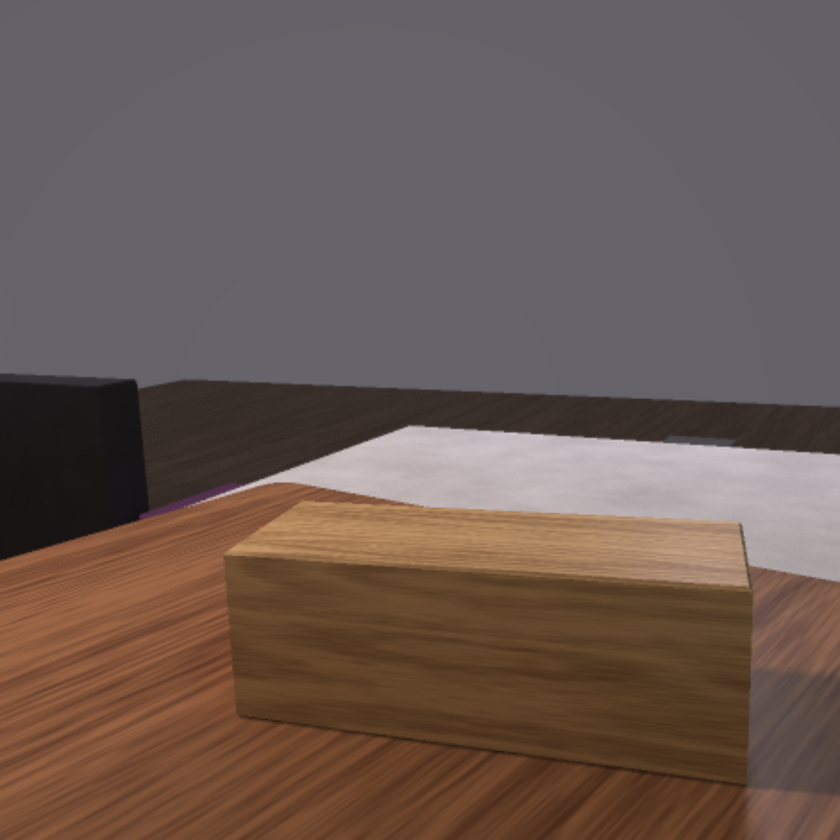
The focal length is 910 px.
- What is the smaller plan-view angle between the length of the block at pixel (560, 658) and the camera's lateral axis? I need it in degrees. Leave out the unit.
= 16
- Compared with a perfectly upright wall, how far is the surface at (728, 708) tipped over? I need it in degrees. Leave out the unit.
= 0
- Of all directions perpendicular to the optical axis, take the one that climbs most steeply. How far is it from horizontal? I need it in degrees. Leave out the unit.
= 80
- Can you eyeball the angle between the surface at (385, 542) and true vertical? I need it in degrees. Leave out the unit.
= 90
